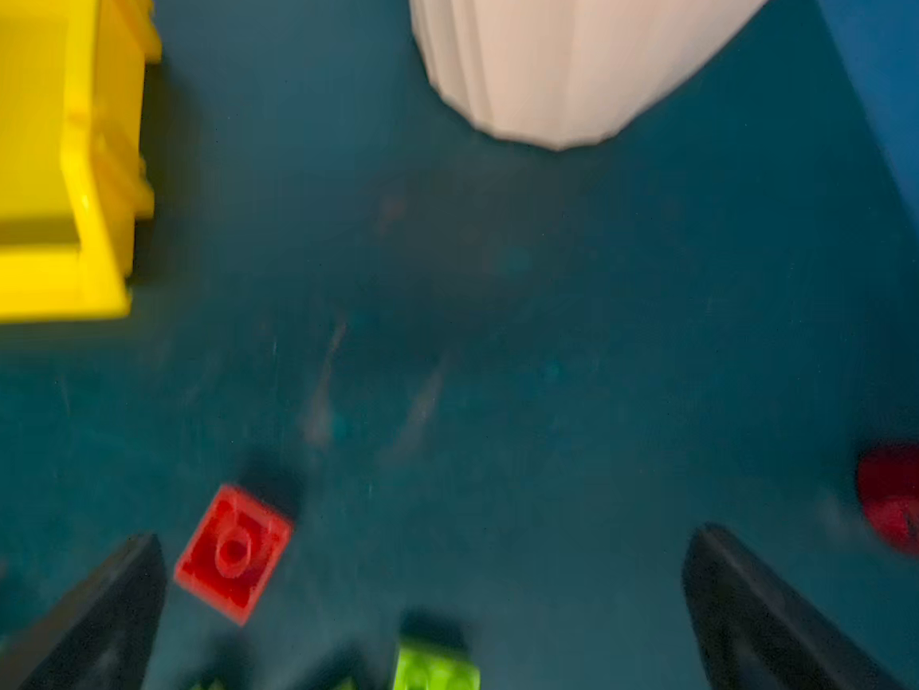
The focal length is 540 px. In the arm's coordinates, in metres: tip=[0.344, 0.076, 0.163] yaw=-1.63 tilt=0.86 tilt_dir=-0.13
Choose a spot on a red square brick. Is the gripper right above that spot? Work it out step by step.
Red square brick: at (233, 553)
Going straight down, the gripper lands at: (386, 541)
Error right in the picture ≈ -0.063 m
Error up in the picture ≈ -0.004 m
Picture right, in the arm's axes = (cos(yaw), sin(yaw)) = (cos(-1.63), sin(-1.63)) = (-0.059, -0.998)
Picture up, in the arm's axes = (-sin(yaw), cos(yaw)) = (0.998, -0.059)
Move = error right × picture right + error up × picture up = -0.063 × (-0.059, -0.998) + (-0.004) × (0.998, -0.059) = (0.000, 0.063) m
New position = tip + move = (0.344, 0.076) + (0.000, 0.063) = (0.344, 0.139) m
Distance to move = √(0.000² + 0.063²) = 0.063 m
Lined up (within 0.02 m)? 0.063 ≥ 0.02, so no
